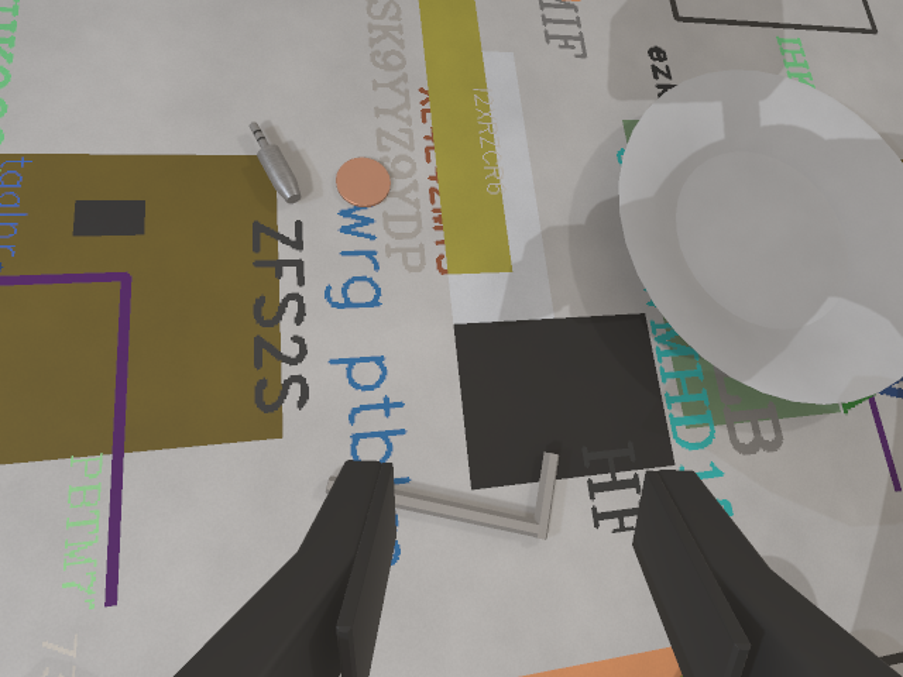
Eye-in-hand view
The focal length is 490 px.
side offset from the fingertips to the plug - left 8.6 centimetres
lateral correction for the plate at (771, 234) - right 12.9 centimetres
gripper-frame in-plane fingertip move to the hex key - left 0.2 centimetres, down 5.5 centimetres
